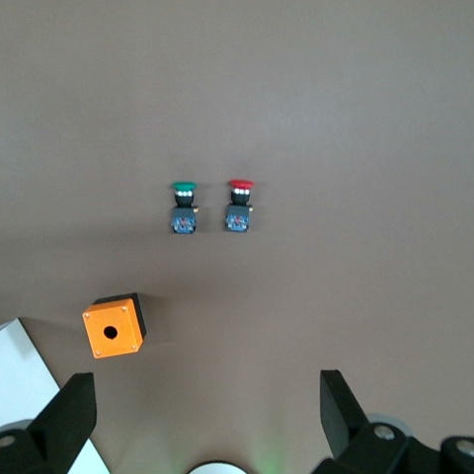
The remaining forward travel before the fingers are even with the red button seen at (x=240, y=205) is 44.4 cm.
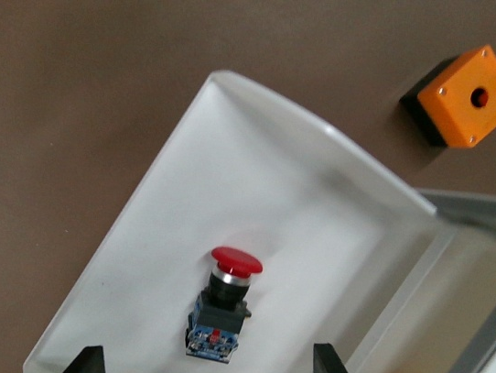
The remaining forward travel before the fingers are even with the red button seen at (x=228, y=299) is 9.2 cm.
